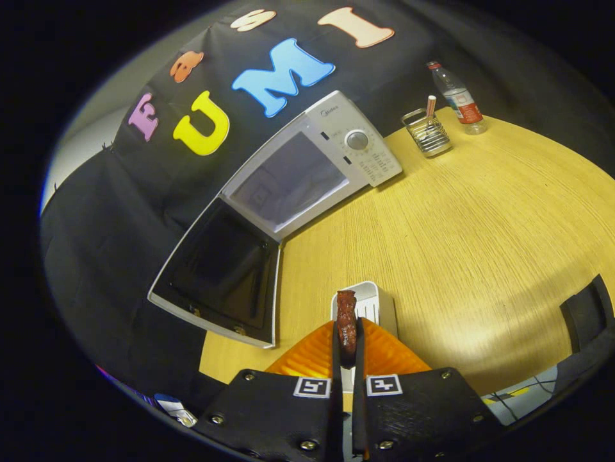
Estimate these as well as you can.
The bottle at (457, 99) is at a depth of 10 inches.
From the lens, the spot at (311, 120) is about 13 inches away.
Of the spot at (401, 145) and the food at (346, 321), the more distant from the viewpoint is the spot at (401, 145).
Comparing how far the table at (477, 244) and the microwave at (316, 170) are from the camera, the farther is the microwave.
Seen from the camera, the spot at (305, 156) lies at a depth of 17 inches.
